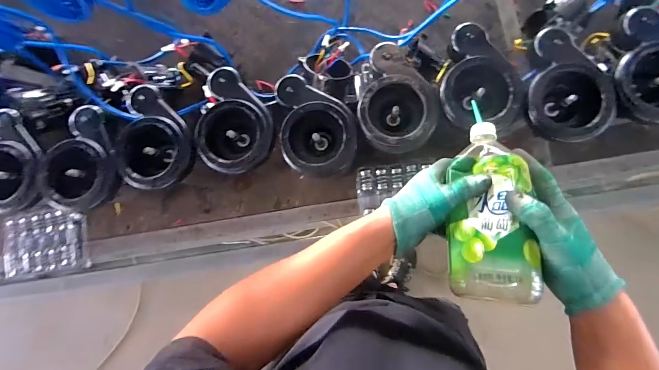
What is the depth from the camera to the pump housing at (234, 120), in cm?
50.6
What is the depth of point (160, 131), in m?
0.48
